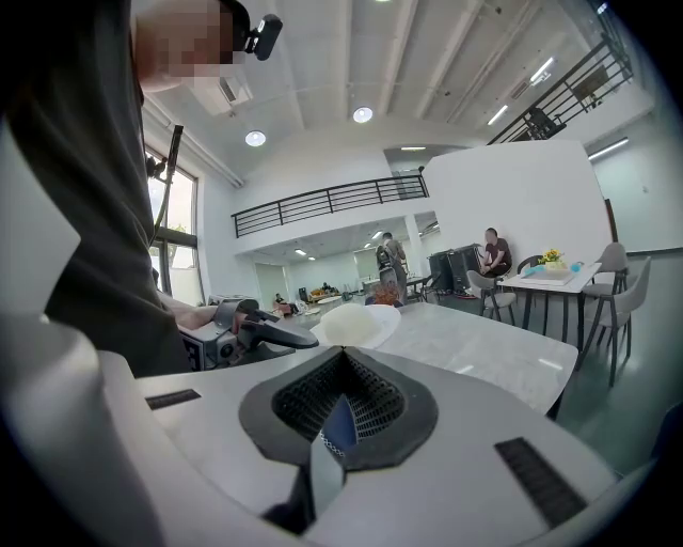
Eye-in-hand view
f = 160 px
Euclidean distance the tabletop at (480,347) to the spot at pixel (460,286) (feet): 10
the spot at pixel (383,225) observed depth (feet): 17
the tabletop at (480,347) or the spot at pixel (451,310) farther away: spot at pixel (451,310)
